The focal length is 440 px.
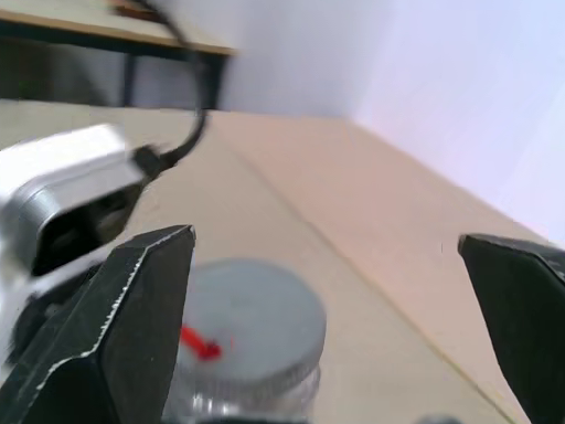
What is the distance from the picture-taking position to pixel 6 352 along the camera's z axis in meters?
0.169

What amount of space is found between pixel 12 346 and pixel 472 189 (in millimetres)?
747

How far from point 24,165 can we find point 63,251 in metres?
0.034

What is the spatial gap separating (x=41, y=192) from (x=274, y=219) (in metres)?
0.385

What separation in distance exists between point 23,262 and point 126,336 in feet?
0.362

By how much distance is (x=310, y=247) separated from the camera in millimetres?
482

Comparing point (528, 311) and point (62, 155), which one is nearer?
point (528, 311)

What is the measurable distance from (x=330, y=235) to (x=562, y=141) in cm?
41.6

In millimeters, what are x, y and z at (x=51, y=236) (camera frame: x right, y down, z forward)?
(-76, 8, 145)

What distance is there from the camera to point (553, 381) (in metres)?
0.070

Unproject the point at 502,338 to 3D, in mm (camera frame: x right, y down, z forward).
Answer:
(43, 25, 84)

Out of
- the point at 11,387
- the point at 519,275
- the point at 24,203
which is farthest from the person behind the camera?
the point at 24,203

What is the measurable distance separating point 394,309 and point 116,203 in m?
0.329

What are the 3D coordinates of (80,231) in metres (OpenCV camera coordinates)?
(-0.071, 0.007, 0.154)

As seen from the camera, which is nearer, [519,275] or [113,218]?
[519,275]

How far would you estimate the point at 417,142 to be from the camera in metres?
0.845

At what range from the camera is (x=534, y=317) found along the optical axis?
0.074 metres

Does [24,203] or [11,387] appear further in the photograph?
[24,203]

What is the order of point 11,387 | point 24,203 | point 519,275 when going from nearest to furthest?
1. point 11,387
2. point 519,275
3. point 24,203

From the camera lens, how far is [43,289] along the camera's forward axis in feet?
0.527

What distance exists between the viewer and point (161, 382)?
0.077 m

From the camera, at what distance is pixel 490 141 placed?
2.400 feet

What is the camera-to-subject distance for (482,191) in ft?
2.458
